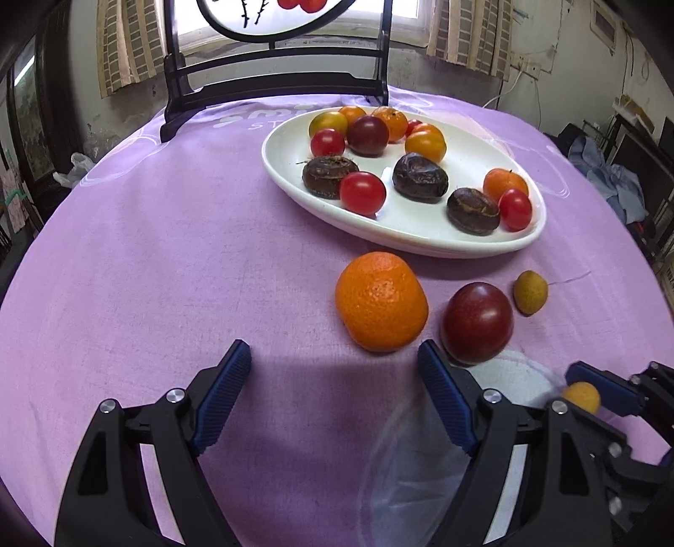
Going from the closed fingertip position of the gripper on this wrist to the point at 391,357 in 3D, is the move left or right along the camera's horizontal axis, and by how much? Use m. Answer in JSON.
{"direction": "right", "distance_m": 0.029}

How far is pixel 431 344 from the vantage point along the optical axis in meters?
0.107

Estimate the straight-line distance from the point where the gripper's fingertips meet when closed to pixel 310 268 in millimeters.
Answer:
47

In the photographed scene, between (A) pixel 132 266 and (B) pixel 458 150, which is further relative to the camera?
(B) pixel 458 150

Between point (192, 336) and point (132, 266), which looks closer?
point (192, 336)

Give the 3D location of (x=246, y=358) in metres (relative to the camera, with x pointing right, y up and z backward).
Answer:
(-0.040, -0.038, -0.111)

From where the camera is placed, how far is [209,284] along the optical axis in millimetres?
143

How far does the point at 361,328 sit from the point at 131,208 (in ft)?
0.768

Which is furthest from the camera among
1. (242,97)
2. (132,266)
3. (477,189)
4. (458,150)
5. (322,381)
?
(242,97)

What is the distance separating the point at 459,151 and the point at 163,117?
1.701 ft

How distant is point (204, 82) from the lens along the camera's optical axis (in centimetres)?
72.5

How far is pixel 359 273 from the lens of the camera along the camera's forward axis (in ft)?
0.344

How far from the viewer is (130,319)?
4.84 inches

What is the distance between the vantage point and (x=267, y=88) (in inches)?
12.75

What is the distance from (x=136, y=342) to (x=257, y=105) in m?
0.387

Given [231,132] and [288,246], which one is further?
[231,132]

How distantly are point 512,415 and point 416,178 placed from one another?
16.6 centimetres

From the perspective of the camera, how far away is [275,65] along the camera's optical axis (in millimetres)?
718

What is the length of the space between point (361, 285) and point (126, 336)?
0.139 m

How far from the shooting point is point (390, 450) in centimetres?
9.5

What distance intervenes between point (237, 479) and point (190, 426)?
0.048 m

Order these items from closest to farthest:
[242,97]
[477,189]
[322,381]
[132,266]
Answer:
[322,381]
[132,266]
[477,189]
[242,97]

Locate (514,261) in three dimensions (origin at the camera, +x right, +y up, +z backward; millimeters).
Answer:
(139, 12, -164)

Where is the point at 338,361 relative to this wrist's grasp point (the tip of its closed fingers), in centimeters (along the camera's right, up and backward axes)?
(0.3, -0.6, 1.1)

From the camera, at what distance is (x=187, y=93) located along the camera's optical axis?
0.319 m

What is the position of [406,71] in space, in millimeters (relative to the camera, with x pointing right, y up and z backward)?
(284, 795, -737)

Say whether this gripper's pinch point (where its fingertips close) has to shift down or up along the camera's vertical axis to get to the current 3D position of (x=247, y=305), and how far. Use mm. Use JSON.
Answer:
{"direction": "up", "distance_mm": 19}
